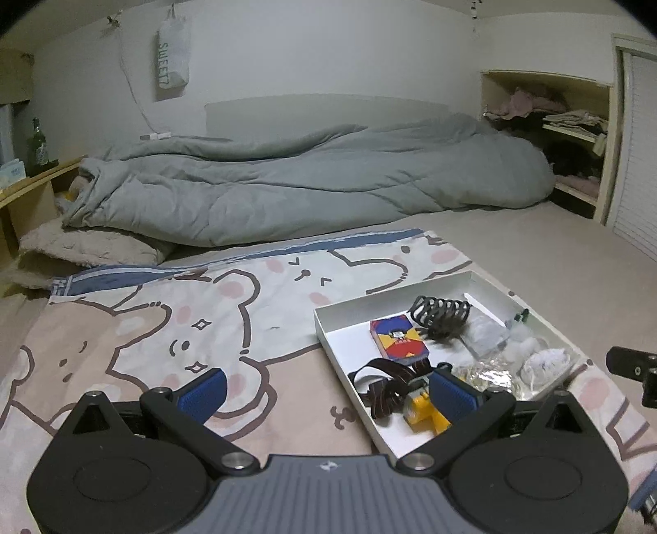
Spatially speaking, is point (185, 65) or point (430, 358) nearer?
point (430, 358)

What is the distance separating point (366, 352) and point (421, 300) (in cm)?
12.9

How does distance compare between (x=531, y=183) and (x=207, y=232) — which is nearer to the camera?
(x=207, y=232)

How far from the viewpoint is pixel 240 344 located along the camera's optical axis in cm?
46.0

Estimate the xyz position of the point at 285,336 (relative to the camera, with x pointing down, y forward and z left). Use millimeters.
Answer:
(57, 478, 67)

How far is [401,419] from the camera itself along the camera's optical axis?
34.1cm

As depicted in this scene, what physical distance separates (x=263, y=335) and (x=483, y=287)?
396mm

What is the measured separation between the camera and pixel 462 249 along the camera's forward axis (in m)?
0.729

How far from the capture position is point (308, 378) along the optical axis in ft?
1.323

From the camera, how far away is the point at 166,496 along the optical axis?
44 millimetres

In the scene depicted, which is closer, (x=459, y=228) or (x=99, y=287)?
(x=99, y=287)

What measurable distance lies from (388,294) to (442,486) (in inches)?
17.64

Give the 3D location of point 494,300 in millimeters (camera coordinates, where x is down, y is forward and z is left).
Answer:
(1, 493, -298)

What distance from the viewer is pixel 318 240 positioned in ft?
2.515

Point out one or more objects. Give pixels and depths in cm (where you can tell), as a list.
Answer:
- white tray [329, 329]
- cartoon-bear blanket [173, 329]: 49.4 cm
- yellow toy [423, 413]: 31.1 cm
- dark brown strap [386, 382]: 35.2 cm

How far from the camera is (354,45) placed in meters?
1.002

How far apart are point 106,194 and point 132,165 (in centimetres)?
22.3

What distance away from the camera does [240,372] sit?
41.3cm
